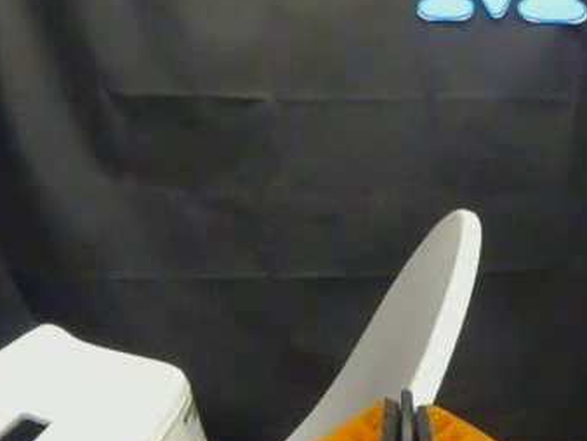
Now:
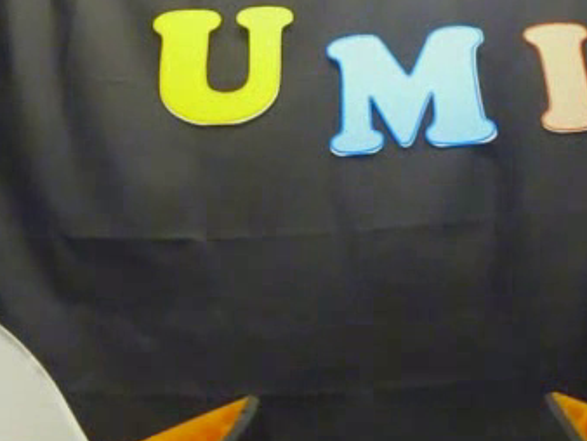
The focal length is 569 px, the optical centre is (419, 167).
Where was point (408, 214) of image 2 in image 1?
[493, 86]
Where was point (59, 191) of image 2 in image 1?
[110, 45]
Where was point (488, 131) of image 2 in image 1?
[579, 12]
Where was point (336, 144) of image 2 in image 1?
[423, 8]
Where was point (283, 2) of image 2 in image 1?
out of view
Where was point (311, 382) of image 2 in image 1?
[374, 258]
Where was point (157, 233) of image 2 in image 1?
[220, 92]
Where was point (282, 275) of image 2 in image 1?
[355, 142]
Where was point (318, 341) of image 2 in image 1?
[386, 214]
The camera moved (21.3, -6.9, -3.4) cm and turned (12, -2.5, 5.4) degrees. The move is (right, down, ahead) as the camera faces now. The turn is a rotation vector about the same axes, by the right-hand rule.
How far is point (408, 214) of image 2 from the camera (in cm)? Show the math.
Same point in image 1: (493, 86)
Lens distortion: too large to triangulate
Estimated depth ≈ 119.9 cm
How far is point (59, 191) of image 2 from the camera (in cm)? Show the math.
Same point in image 1: (110, 45)
Lens distortion: too large to triangulate
Estimated depth ≈ 108.2 cm
